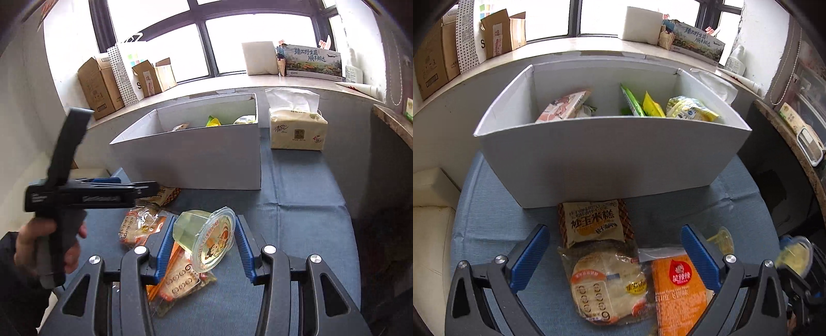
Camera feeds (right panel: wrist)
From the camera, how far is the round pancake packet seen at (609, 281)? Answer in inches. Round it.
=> 5in
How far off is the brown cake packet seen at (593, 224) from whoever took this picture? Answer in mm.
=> 159mm
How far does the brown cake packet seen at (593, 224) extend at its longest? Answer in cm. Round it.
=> 8cm
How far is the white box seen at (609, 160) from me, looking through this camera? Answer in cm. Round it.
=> 13cm
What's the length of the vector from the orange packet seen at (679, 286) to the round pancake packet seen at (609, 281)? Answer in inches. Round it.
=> 3in
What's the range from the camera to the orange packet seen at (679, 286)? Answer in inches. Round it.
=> 5in
